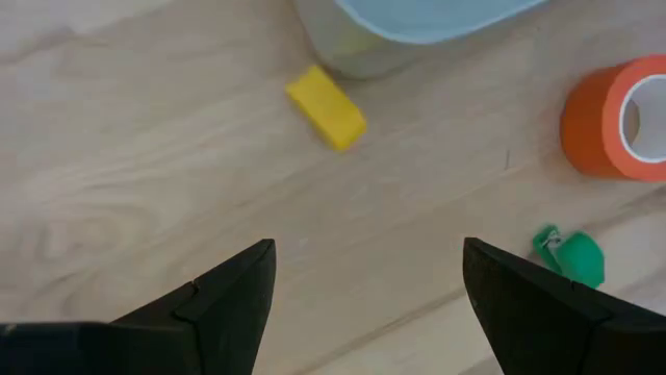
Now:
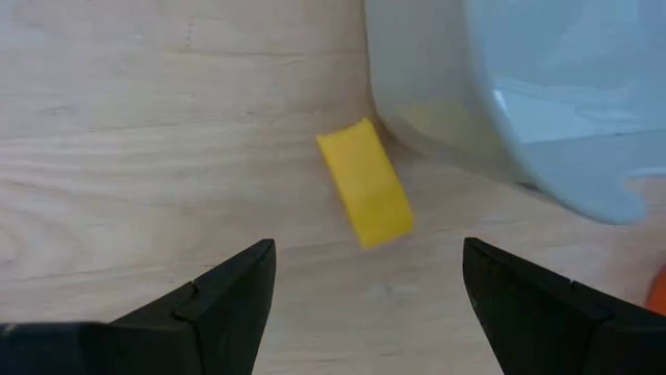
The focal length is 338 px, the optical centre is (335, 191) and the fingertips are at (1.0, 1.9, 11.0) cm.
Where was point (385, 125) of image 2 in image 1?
[330, 68]
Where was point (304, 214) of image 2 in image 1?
[294, 148]
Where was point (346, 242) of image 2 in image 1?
[328, 159]
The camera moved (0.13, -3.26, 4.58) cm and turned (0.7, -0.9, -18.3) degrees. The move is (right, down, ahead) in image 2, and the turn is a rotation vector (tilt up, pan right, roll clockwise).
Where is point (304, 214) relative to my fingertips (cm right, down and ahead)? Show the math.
Match in image 1: (294, 148)
Lens distortion: small
Corrected for the turn = (294, 148) rotated by (-0.7, 0.9, 18.3) degrees = (314, 142)
Disparity in y = 142 − 214 = -72 px
Pixels from centre = 142 − 191 = -49 px
Depth = (focal length × move down − pixels from centre × move ahead) / disparity = (338 × (-3.26) − (-49) × 4.58) / (-72) = (-1101.88 − (-224.42)) / (-72) = -877.46 / (-72) = 12.2 cm
Right of the camera = (x − centre x) × depth / focal length = (304 − 335) × 12.2 / 338 = -1.1 cm
Down from the camera = (y − centre y) × depth / focal length = (214 − 191) × 12.2 / 338 = 0.8 cm
From the fingertips = (right, down, depth) − fingertips = (-1.1, 0.8, 12.2) − (1.0, 1.9, 11.0) = (-2.1, -1.1, 1.2) cm
Would closing now pinch that exact spot? no
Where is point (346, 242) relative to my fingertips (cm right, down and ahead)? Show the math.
Match in image 1: (328, 159)
Lens distortion: small
Corrected for the turn = (328, 159) rotated by (-0.7, 0.9, 18.3) degrees = (343, 163)
Disparity in y = 163 − 242 = -79 px
Pixels from centre = 163 − 191 = -28 px
Depth = (focal length × move down − pixels from centre × move ahead) / disparity = (338 × (-3.26) − (-28) × 4.58) / (-79) = (-1101.88 − (-128.24)) / (-79) = -973.64 / (-79) = 12.3 cm
Right of the camera = (x − centre x) × depth / focal length = (346 − 335) × 12.3 / 338 = 0.4 cm
Down from the camera = (y − centre y) × depth / focal length = (242 − 191) × 12.3 / 338 = 1.9 cm
From the fingertips = (right, down, depth) − fingertips = (0.4, 1.9, 12.3) − (1.0, 1.9, 11.0) = (-0.6, 0.0, 1.3) cm
Would closing now pinch that exact spot? maybe
